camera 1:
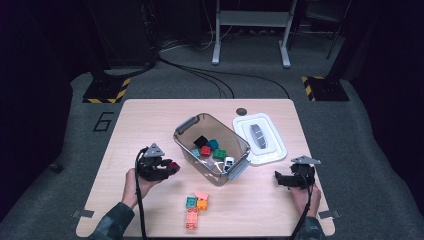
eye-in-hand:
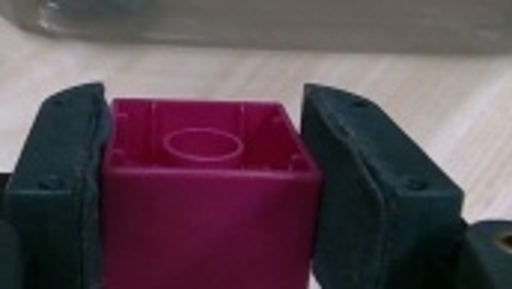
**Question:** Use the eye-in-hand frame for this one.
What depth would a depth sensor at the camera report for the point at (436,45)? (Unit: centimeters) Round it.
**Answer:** 22 centimetres.

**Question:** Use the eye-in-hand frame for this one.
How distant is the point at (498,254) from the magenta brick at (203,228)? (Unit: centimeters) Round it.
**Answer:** 4 centimetres.

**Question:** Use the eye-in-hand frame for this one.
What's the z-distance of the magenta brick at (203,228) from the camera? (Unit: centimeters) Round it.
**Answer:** 9 centimetres.

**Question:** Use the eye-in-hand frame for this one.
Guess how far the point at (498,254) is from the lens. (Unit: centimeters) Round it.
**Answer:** 7 centimetres.

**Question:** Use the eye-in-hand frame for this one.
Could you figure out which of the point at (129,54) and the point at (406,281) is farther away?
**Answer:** The point at (129,54).

